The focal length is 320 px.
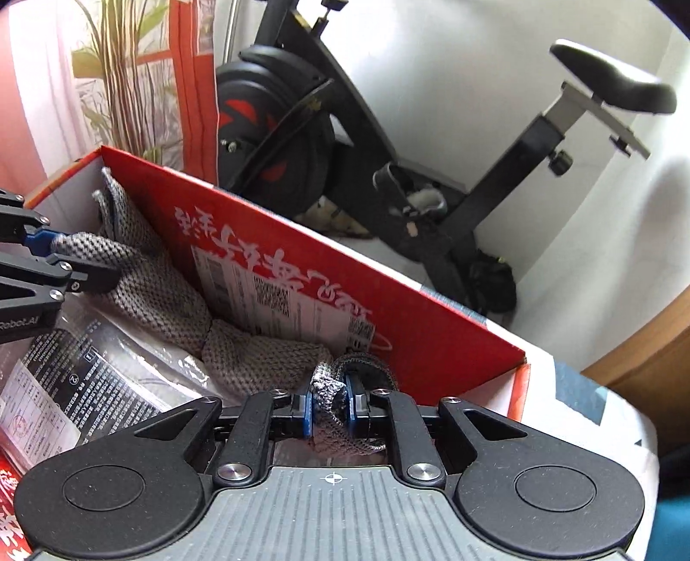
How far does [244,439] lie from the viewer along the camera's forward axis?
69 millimetres

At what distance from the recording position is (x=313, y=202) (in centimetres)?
81.5

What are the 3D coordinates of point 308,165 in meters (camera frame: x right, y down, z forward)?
(-0.052, -0.326, 0.724)

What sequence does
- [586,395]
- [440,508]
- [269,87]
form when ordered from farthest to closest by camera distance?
[269,87] → [586,395] → [440,508]

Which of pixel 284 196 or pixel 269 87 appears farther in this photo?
pixel 284 196

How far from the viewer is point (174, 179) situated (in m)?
0.161

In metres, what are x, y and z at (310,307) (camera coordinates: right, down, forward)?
(-0.010, 0.003, 0.177)

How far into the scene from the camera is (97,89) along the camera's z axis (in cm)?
32.1

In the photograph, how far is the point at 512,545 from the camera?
0.034 m

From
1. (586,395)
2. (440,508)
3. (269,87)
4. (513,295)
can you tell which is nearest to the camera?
(440,508)

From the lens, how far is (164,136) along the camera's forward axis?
506mm

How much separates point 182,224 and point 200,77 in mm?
527

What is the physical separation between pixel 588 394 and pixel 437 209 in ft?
1.102

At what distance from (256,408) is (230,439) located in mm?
19

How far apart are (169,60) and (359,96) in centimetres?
38.8

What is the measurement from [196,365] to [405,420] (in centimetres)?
14.0

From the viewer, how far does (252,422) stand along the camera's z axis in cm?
7.8

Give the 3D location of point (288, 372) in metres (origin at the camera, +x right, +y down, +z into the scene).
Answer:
(-0.023, 0.039, 0.174)

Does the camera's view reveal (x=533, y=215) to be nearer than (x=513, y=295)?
Yes

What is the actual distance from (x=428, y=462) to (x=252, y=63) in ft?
2.646

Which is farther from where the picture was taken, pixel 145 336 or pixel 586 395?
pixel 586 395

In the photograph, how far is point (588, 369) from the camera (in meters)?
0.398

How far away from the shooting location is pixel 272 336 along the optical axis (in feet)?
0.719
